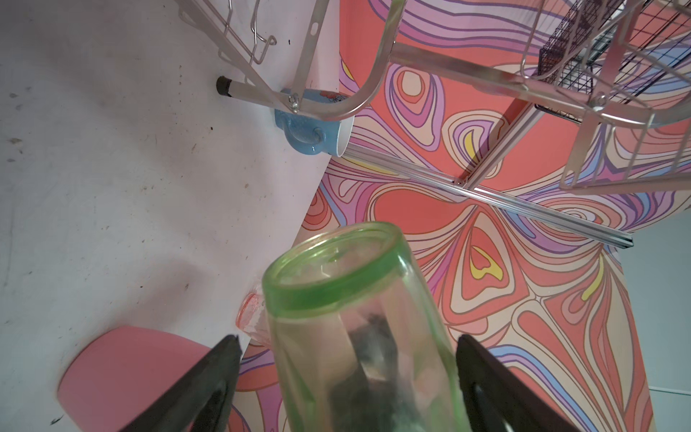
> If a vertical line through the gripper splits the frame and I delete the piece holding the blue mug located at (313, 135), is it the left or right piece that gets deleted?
Left
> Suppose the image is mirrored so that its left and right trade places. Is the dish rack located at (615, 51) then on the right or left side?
Left
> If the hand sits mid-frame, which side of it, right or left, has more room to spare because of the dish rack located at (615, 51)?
Left
